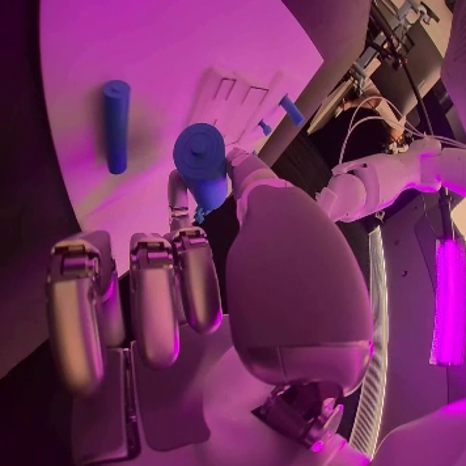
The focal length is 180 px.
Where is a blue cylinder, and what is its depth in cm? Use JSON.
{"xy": [117, 125], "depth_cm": 7.8}
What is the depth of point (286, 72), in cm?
18.9
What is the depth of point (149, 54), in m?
0.076
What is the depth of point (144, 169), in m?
0.149
